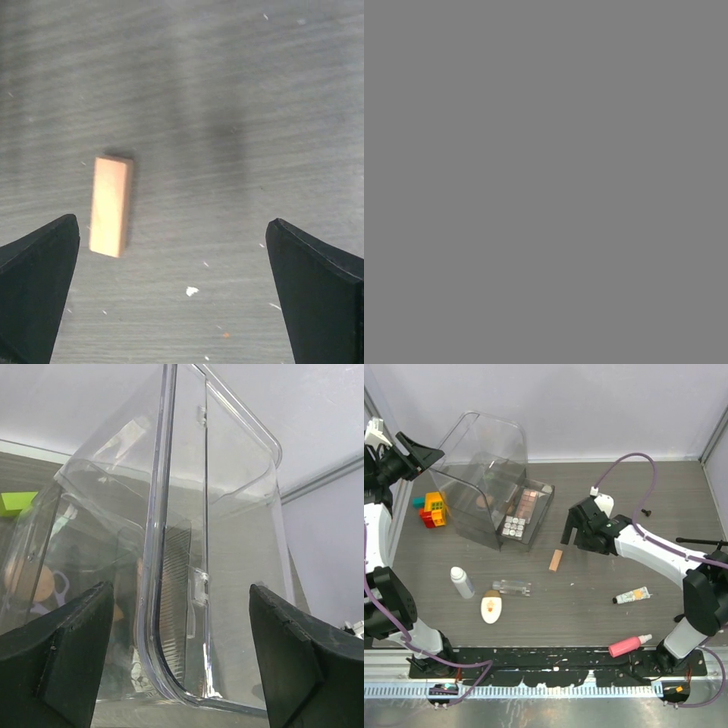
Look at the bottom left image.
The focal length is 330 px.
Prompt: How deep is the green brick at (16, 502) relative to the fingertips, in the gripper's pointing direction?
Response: 24 centimeters

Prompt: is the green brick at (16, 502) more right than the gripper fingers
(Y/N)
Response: N

